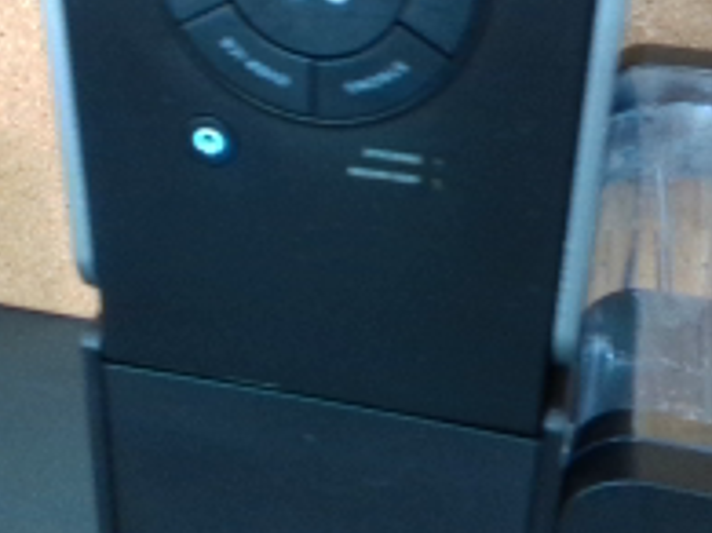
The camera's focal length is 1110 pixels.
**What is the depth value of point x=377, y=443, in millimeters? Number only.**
274

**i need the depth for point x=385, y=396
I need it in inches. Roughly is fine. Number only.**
11

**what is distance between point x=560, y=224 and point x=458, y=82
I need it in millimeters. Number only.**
38

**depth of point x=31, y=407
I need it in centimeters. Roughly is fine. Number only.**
61

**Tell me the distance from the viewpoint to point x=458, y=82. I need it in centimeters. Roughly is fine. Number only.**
22

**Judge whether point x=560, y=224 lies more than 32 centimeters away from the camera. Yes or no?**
No.

